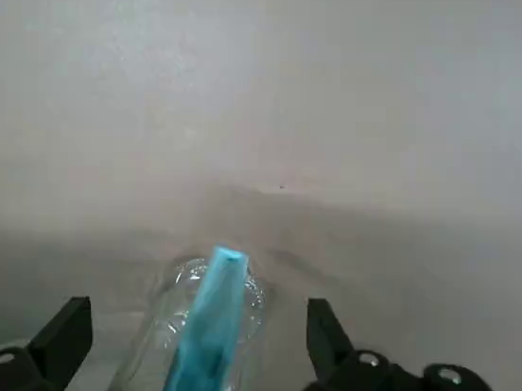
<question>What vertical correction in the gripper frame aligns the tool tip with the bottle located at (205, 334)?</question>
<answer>49 mm down</answer>
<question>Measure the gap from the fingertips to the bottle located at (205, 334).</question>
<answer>81 mm</answer>
